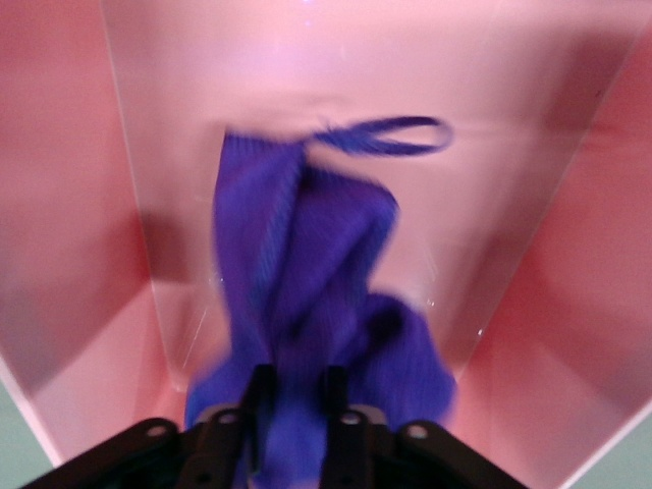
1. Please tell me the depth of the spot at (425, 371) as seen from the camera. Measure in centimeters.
about 15.9 centimeters
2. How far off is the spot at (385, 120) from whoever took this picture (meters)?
about 0.178 meters
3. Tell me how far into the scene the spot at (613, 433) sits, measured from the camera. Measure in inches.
about 6.3 inches
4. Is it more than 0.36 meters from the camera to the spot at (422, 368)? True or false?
false
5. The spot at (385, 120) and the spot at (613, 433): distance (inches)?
about 6.4 inches
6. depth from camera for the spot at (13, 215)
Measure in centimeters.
about 12.5 centimeters
